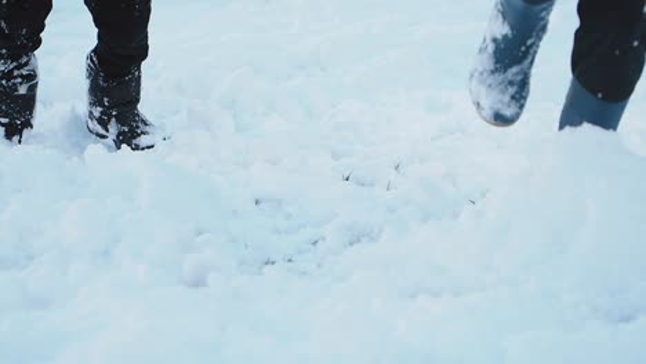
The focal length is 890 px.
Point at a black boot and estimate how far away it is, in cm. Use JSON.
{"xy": [118, 109], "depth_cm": 223.7}
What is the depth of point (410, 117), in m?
2.50
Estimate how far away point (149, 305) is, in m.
1.66
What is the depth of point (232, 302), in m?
1.68
